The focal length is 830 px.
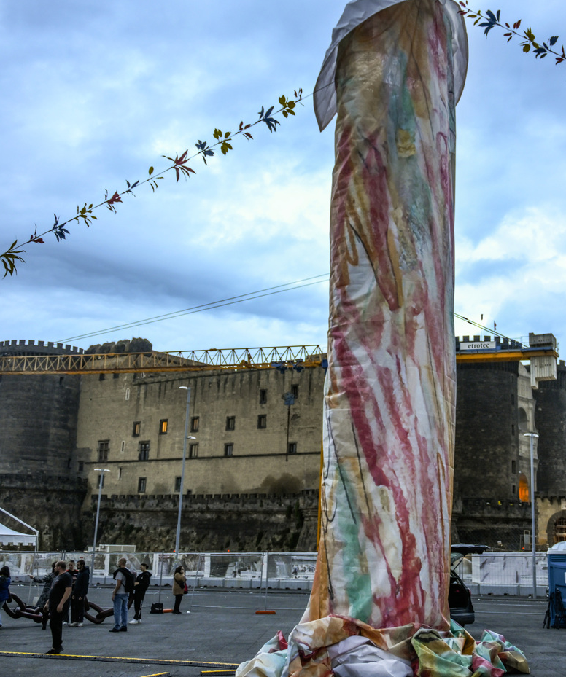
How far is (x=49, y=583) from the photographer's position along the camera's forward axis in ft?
56.8

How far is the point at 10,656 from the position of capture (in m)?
11.5

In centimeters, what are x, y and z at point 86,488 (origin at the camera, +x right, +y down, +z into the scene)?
(-1510, 1154, 6340)

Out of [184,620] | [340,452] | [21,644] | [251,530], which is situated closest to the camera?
[340,452]

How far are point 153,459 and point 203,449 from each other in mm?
4615

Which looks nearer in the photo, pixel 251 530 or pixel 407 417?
pixel 407 417

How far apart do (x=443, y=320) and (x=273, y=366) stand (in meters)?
46.3

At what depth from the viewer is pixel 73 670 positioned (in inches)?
388

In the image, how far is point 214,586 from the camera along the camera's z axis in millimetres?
31014

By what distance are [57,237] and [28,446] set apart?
6075cm

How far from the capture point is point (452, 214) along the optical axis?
11.1 m

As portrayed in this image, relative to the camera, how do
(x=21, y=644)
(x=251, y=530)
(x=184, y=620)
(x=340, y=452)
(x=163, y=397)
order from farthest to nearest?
(x=163, y=397)
(x=251, y=530)
(x=184, y=620)
(x=21, y=644)
(x=340, y=452)

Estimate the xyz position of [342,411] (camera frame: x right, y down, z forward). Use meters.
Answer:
(0.71, 0.87, 9.89)

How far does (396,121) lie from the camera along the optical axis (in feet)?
34.2

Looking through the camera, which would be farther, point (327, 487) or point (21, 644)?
point (21, 644)

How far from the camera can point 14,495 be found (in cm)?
5846

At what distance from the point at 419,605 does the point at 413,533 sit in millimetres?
784

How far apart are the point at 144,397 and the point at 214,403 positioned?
6903 millimetres

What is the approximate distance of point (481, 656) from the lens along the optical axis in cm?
898

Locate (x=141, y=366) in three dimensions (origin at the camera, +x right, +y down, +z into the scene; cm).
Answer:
(-1064, 209, 6215)

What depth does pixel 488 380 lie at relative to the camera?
52548 millimetres

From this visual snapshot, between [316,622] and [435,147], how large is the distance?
239 inches
